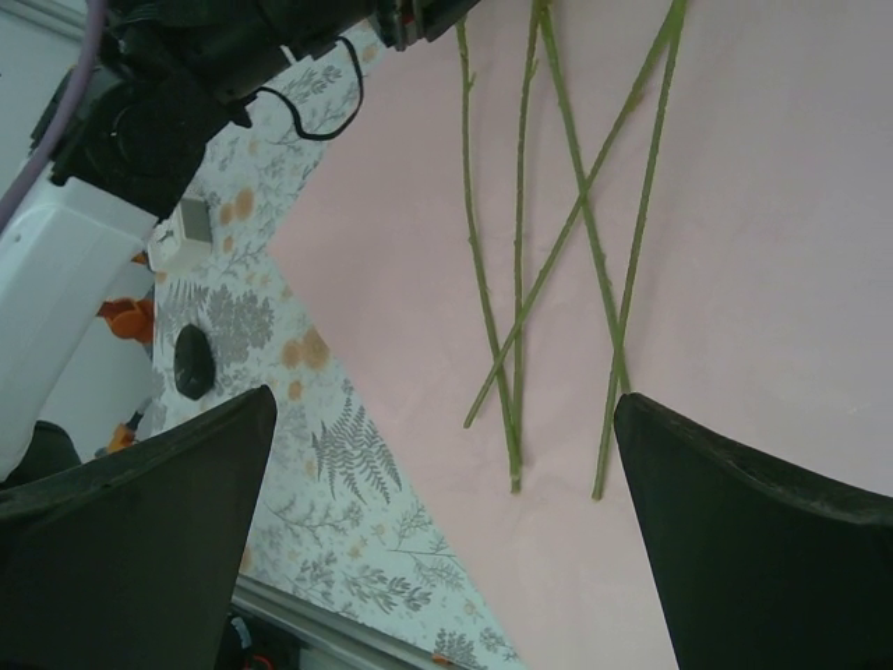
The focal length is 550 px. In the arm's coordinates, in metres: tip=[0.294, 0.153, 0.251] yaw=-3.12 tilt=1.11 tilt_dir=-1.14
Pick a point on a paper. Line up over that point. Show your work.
Paper: at (761, 321)
Spot straight below the gripper: (693, 395)
Gap right in the image ≈ 0.039 m
Gap up in the image ≈ 0.042 m
Image right, in the arm's axes = (cos(yaw), sin(yaw)) = (cos(-3.12), sin(-3.12)) = (-1.000, -0.022)
Image up, in the arm's axes = (-sin(yaw), cos(yaw)) = (0.022, -1.000)
Move = gap right × image right + gap up × image up = 0.039 × (-1.000, -0.022) + 0.042 × (0.022, -1.000) = (-0.038, -0.043) m
Target = tip + move = (0.294, 0.153) + (-0.038, -0.043) = (0.256, 0.110) m
Length of the move = √((-0.038)² + (-0.043)²) = 0.057 m
Lined up before the move (within 0.02 m)? 0.057 ≥ 0.02, so no
